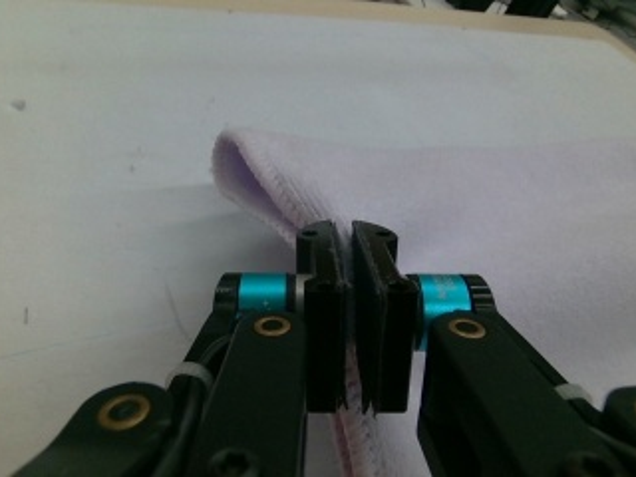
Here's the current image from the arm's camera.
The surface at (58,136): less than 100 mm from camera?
no
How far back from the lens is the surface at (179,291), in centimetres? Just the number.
14.7
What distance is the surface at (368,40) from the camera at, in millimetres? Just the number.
301
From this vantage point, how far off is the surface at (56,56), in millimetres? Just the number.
202
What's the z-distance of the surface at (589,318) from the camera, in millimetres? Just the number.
175
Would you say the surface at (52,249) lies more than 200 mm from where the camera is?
no
